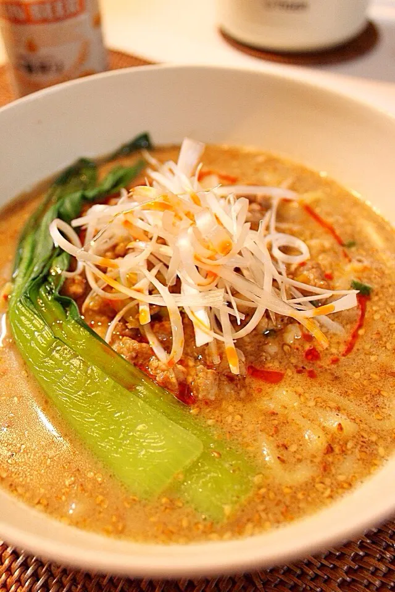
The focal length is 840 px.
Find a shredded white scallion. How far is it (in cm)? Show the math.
Location: (197, 259)
Edges: (52, 222), (353, 306)
Size in the image = sqrt((353 - 52)**2 + (306 - 222)**2) = 313 px
Physical size ~ 10.8 cm
Distance = focal length * physical size / size in the image = 840 * 10.8 / 313 = 29.0 cm
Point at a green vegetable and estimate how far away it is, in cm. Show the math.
Location: (108, 372)
Edges: (28, 224), (210, 517)
Size in the image = sqrt((210 - 28)**2 + (517 - 224)**2) = 345 px
Physical size ~ 11.2 cm
Distance = focal length * physical size / size in the image = 840 * 11.2 / 345 = 27.3 cm
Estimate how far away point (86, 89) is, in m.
0.35
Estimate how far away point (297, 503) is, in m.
0.24
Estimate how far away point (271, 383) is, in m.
0.28
